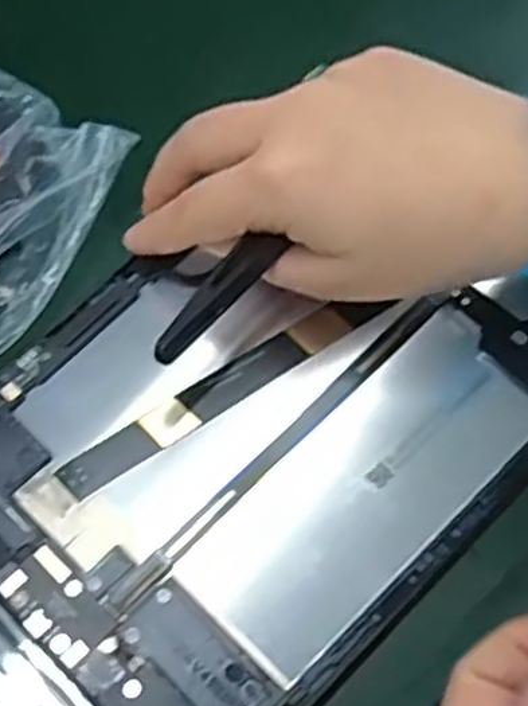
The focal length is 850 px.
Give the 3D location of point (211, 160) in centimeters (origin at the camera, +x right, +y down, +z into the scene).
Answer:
(-1.7, -6.0, 28.0)

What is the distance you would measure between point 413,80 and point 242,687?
0.19 metres

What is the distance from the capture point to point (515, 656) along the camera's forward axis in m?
0.25

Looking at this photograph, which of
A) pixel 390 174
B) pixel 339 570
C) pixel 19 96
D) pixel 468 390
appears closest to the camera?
pixel 390 174

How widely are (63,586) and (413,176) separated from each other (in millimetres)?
161

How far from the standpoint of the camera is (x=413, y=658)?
0.29m

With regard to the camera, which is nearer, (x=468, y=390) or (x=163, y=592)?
(x=163, y=592)

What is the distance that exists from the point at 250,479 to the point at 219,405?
0.03 m

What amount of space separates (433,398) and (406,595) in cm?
6.9

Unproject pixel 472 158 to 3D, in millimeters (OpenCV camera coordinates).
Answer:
(56, -52, 255)

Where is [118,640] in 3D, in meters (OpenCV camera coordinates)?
(-0.045, 0.091, 0.258)

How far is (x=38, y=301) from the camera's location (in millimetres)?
318

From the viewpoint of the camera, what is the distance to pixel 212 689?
0.833 feet

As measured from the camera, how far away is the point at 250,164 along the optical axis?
0.26 meters

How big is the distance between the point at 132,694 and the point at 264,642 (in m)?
0.04

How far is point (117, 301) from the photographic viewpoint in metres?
0.31

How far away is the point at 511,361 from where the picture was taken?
0.31 m

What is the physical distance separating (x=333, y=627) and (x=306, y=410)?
0.07m

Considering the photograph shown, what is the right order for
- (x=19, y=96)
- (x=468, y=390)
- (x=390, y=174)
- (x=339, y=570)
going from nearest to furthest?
1. (x=390, y=174)
2. (x=339, y=570)
3. (x=468, y=390)
4. (x=19, y=96)

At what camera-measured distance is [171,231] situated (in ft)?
0.95

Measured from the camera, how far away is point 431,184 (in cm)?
25.2
